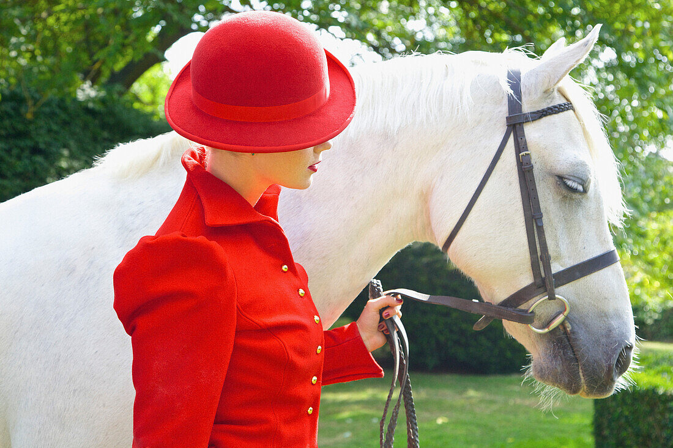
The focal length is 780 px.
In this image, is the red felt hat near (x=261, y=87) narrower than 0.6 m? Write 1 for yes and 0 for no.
1
